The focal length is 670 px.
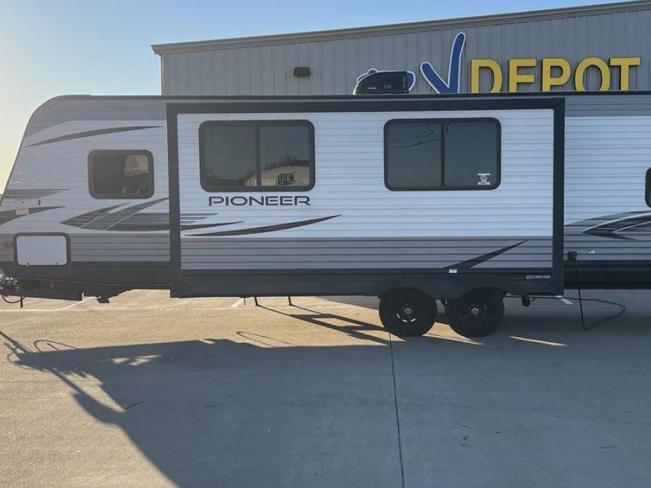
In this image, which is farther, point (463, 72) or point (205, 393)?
point (463, 72)

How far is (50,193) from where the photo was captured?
9288 millimetres

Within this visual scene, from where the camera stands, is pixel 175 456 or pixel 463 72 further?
pixel 463 72

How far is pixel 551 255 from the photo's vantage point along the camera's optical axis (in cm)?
854

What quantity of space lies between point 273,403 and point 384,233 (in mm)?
3091

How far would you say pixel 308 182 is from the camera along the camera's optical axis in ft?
28.7

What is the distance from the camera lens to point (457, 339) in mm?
8949

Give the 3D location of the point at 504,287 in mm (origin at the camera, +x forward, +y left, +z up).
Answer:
(8624, -2347, -566)

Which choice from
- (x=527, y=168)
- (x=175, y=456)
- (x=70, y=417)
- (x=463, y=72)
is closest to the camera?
(x=175, y=456)

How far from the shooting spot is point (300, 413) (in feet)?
20.0

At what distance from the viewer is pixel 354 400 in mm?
6397

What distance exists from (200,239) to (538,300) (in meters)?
6.57

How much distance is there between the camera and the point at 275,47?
724 inches

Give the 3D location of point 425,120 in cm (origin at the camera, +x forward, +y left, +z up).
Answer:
(853, -128, 158)

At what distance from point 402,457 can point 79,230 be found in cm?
602

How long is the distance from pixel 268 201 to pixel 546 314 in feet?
16.5

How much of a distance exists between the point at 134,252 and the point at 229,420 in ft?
12.7

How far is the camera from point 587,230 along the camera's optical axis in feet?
29.4

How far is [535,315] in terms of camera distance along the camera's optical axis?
10.6 m

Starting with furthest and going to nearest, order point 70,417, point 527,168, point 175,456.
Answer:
point 527,168 > point 70,417 > point 175,456

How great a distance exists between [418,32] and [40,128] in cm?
1141

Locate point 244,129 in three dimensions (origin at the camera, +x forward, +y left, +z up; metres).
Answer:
(8.76, 1.03, 1.47)

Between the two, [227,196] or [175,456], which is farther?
[227,196]
